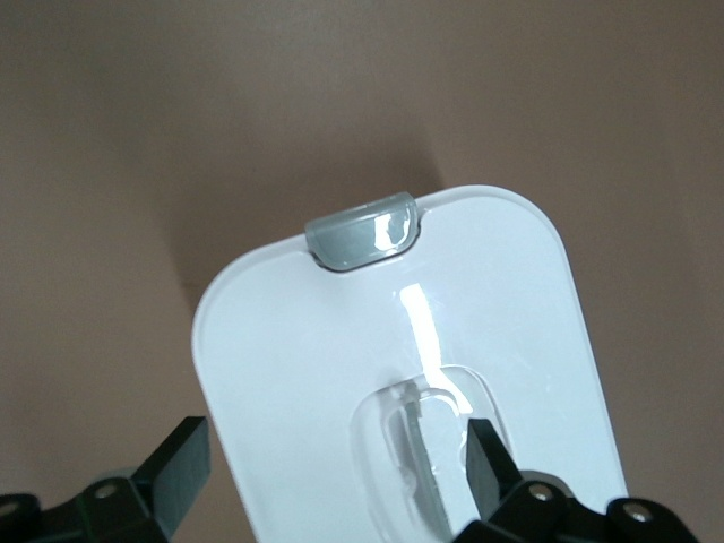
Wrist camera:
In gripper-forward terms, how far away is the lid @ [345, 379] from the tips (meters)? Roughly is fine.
Approximately 0.10 m
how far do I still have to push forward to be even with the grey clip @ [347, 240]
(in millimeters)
Approximately 91 mm
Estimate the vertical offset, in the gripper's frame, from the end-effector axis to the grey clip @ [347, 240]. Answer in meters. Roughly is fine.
0.07 m up
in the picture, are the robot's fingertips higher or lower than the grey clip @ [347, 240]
Lower
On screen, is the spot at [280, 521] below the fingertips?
Yes
